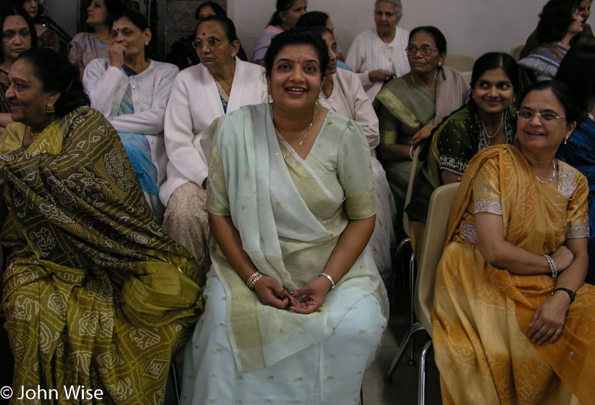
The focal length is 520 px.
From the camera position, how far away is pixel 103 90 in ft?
9.35

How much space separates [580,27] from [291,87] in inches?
109

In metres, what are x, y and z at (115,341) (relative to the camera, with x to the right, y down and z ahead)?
(-0.62, 0.48, 1.80)

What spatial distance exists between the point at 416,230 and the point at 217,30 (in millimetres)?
1468

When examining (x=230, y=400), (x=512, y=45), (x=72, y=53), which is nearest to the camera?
(x=230, y=400)

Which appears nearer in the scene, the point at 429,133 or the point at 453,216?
the point at 453,216

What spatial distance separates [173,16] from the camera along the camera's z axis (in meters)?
4.09

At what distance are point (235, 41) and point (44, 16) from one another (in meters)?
1.65

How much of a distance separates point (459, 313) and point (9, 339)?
59.9 inches

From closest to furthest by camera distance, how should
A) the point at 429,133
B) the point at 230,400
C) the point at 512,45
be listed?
the point at 230,400 < the point at 429,133 < the point at 512,45

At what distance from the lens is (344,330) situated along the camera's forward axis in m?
1.71

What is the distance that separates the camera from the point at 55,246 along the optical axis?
1864 mm

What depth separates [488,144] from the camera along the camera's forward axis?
7.93ft

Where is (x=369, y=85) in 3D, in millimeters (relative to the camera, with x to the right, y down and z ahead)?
(497, -804, 3604)

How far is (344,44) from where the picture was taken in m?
4.40

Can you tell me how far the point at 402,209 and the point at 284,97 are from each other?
1.55 meters

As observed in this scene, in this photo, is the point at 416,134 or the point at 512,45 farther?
the point at 512,45

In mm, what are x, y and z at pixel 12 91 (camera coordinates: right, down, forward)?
(-1083, -422, 1996)

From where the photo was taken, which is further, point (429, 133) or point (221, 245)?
point (429, 133)

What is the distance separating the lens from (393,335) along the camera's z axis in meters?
2.58

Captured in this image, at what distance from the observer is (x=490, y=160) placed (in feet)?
6.03

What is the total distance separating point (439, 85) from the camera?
10.4ft

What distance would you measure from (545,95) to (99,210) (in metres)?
1.63
